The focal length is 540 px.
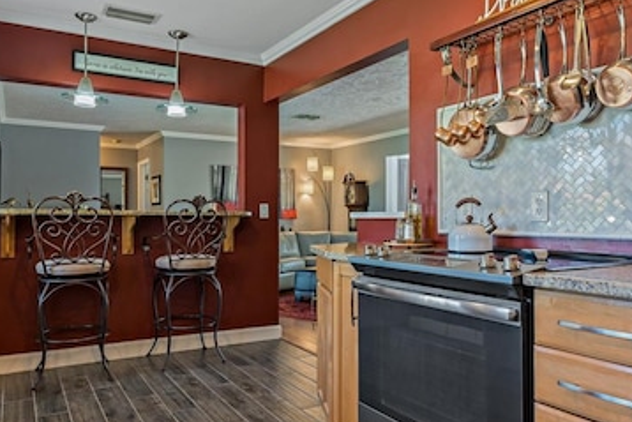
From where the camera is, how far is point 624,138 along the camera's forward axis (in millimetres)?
1912

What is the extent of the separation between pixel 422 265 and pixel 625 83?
0.92 metres

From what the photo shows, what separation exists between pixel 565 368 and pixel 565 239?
83 centimetres

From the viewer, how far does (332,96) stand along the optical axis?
6.18 metres

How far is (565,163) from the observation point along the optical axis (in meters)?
2.12

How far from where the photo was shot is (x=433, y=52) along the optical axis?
2754 mm

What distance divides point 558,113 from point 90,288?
3.22 meters

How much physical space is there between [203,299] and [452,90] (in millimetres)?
2560

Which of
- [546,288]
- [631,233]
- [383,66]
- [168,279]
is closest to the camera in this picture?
[546,288]

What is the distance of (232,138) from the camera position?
902 cm

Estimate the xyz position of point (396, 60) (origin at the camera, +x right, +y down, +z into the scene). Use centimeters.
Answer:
(69, -130, 479)

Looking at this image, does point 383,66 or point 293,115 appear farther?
point 293,115

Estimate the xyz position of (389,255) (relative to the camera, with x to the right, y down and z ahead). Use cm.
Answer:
(28, 17, 209)

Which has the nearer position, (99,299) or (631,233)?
(631,233)

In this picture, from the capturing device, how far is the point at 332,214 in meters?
10.0

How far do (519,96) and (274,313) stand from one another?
9.80 ft

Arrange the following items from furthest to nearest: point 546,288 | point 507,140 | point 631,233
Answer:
point 507,140 > point 631,233 > point 546,288

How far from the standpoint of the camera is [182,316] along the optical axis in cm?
412

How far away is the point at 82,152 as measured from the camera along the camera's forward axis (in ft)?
26.4

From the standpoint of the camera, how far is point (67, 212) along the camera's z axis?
3.50 m

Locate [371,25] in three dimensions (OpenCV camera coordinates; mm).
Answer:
(324, -1086, 3250)

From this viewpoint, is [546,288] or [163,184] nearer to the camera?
[546,288]

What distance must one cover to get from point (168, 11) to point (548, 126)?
8.24 feet
